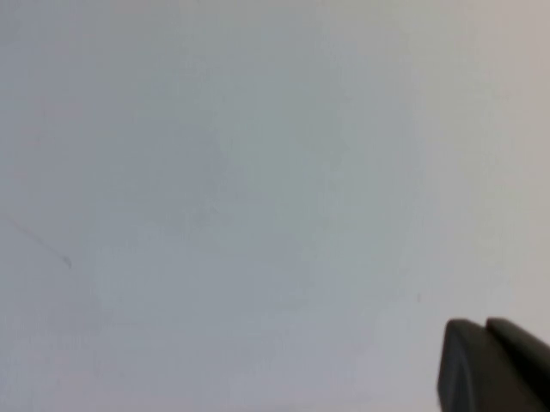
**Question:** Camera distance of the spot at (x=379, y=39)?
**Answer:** 0.465 m

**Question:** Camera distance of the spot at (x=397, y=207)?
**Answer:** 0.512 m

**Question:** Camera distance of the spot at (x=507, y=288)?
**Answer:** 0.544 m

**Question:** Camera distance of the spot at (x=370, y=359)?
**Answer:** 0.557 m

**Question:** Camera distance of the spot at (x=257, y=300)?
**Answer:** 0.533 m

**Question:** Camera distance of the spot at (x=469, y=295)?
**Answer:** 0.543 m

